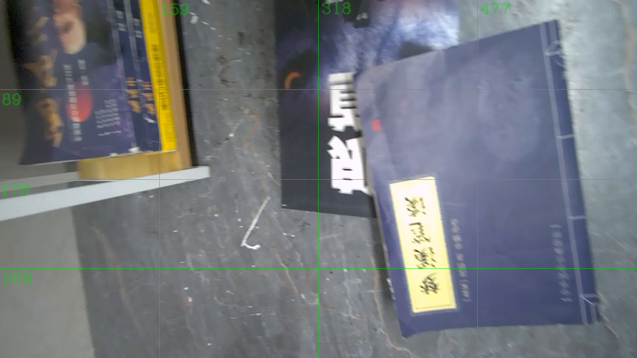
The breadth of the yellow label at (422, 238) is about 31 mm.
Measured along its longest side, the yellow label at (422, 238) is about 90 mm.
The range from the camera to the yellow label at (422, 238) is 174 mm.
